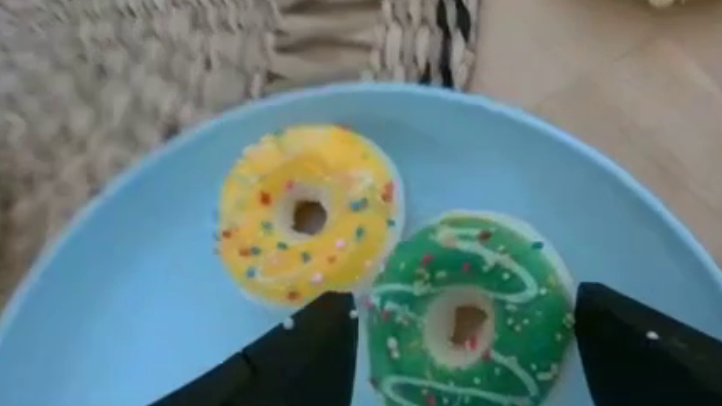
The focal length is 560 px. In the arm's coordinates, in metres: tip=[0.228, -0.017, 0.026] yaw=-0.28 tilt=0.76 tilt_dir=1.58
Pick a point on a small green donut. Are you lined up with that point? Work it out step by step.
Small green donut: pixel (462, 323)
Spot straight below the gripper: (473, 310)
Offset right in the picture ≈ -0.003 m
Offset up in the picture ≈ -0.002 m
Picture right, in the arm's axes = (cos(yaw), sin(yaw)) = (cos(-0.28), sin(-0.28)) = (0.961, -0.276)
Picture up, in the arm's axes = (-sin(yaw), cos(yaw)) = (0.276, 0.961)
Move = offset right × picture right + offset up × picture up = -0.003 × (0.961, -0.276) + (-0.002) × (0.276, 0.961) = (-0.003, -0.001) m
Target = tip + move = (0.228, -0.017) + (-0.003, -0.001) = (0.225, -0.018) m
Distance to move = √((-0.003)² + (-0.001)²) = 0.003 m
Lined up (within 0.02 m)? 0.003 < 0.02, so yes
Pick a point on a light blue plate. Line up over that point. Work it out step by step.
Light blue plate: pixel (124, 325)
Spot straight below the gripper: (473, 310)
Offset right in the picture ≈ -0.093 m
Offset up in the picture ≈ 0.002 m
Picture right, in the arm's axes = (cos(yaw), sin(yaw)) = (cos(-0.28), sin(-0.28)) = (0.961, -0.276)
Picture up, in the arm's axes = (-sin(yaw), cos(yaw)) = (0.276, 0.961)
Move = offset right × picture right + offset up × picture up = -0.093 × (0.961, -0.276) + 0.002 × (0.276, 0.961) = (-0.089, 0.028) m
Target = tip + move = (0.228, -0.017) + (-0.089, 0.028) = (0.139, 0.011) m
Distance to move = √((-0.089)² + 0.028²) = 0.093 m
Lined up to begin with (within 0.02 m)? 0.093 ≥ 0.02, so no
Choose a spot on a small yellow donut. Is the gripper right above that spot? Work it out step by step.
Small yellow donut: pixel (308, 216)
Spot straight below the gripper: (473, 310)
Offset right in the picture ≈ -0.039 m
Offset up in the picture ≈ 0.025 m
Picture right, in the arm's axes = (cos(yaw), sin(yaw)) = (cos(-0.28), sin(-0.28)) = (0.961, -0.276)
Picture up, in the arm's axes = (-sin(yaw), cos(yaw)) = (0.276, 0.961)
Move = offset right × picture right + offset up × picture up = -0.039 × (0.961, -0.276) + 0.025 × (0.276, 0.961) = (-0.031, 0.035) m
Target = tip + move = (0.228, -0.017) + (-0.031, 0.035) = (0.197, 0.018) m
Distance to move = √((-0.031)² + 0.035²) = 0.047 m
Lined up (within 0.02 m)? 0.047 ≥ 0.02, so no
